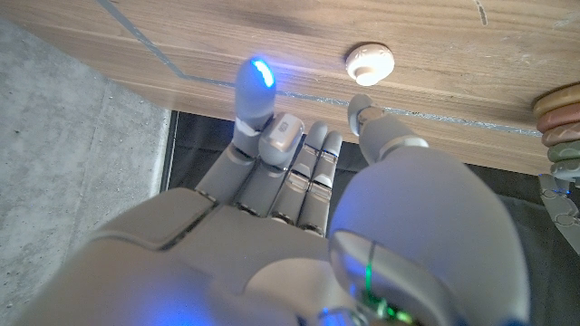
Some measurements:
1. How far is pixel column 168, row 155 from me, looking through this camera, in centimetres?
66 cm.
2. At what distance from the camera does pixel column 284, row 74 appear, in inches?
12 in.
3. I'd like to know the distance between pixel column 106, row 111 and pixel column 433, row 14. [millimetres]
614 mm.
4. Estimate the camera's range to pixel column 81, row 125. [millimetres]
410 mm.
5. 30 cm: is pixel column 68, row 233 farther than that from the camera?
Yes.
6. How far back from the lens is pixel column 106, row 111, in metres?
0.46 m.
